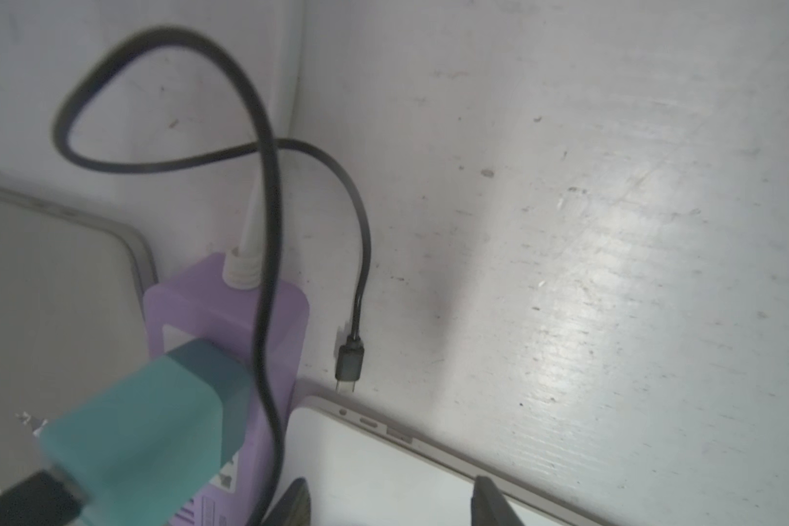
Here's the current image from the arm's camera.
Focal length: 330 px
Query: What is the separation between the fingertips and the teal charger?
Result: approximately 6.0 cm
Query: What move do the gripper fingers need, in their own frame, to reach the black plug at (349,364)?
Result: 0.6 cm to the left, 0.8 cm up, 4.3 cm forward
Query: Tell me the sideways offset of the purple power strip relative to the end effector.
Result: 5.6 cm to the left
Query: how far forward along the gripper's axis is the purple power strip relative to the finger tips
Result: approximately 3.1 cm
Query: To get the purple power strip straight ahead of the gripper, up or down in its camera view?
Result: up
